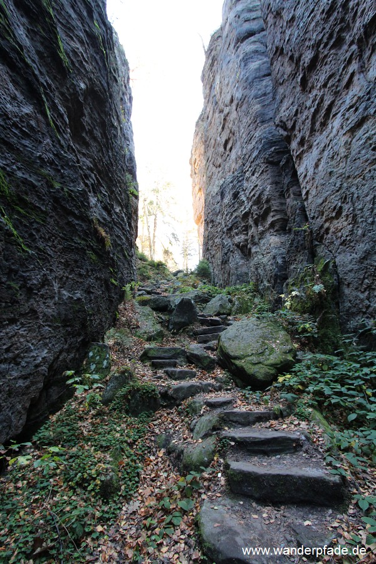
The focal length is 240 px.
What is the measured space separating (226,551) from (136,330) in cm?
565

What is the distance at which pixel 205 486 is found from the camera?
3404 millimetres

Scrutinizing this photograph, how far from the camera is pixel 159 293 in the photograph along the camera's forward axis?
486 inches

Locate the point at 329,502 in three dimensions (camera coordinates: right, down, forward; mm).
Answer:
(1743, 2725, 2982)

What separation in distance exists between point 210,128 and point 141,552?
70.7 feet

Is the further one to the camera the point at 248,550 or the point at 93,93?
the point at 93,93

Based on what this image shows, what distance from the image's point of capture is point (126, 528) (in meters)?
3.03

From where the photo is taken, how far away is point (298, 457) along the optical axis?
3.57m

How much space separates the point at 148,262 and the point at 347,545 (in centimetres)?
1735

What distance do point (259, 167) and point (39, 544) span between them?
12445 mm

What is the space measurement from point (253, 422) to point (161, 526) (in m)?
2.08

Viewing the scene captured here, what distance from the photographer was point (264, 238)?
10.5 meters

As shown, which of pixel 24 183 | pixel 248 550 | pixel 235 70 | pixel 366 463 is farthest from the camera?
pixel 235 70

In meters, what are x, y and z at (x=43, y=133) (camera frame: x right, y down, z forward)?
(-2.66, -2.72, 4.45)

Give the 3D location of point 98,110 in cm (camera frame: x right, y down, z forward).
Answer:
(-266, -510, 720)

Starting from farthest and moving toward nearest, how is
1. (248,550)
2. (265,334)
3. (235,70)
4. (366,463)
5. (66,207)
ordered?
(235,70) > (265,334) > (66,207) > (366,463) > (248,550)

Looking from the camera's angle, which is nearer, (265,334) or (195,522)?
(195,522)

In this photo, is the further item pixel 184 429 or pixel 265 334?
pixel 265 334

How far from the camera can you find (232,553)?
2.55 meters

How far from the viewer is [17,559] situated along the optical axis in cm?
247

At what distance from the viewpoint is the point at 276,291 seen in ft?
29.3

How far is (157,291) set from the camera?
1241cm

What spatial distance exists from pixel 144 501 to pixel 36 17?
9.12m
